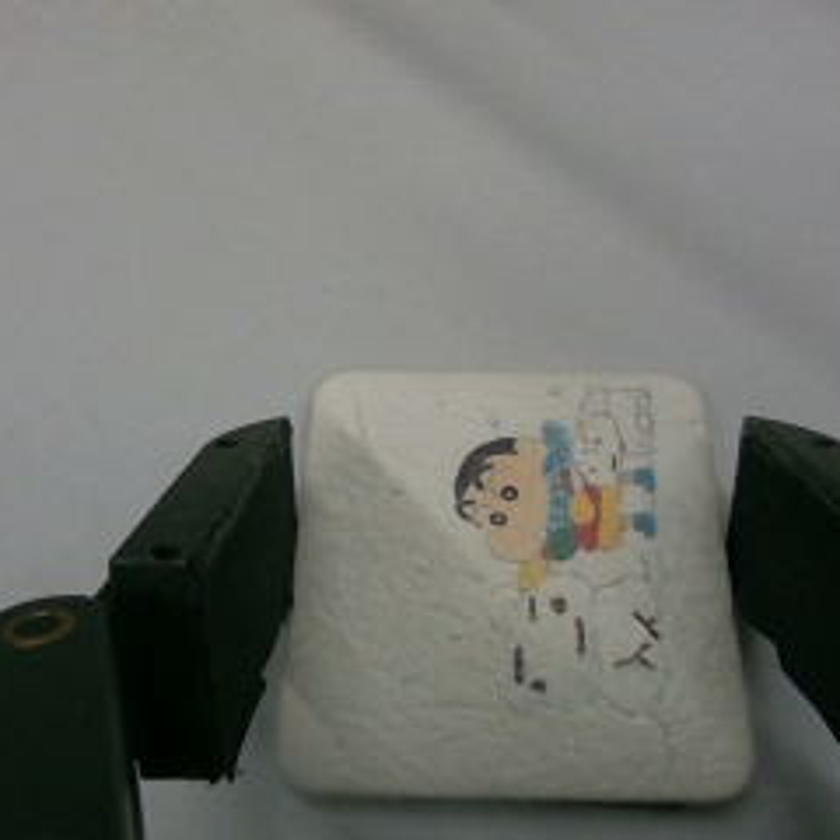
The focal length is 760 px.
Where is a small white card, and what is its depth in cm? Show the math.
Position in the image: (512, 670)
Edges: (516, 376), (516, 796)
Apparent span = 796 - 376 = 420 px
Real span: about 5.7 cm
Distance = focal length * real span / apparent span = 760 * 5.7 / 420 = 10.3 cm
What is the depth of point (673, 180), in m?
0.14
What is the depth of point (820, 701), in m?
0.07
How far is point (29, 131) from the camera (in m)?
0.14
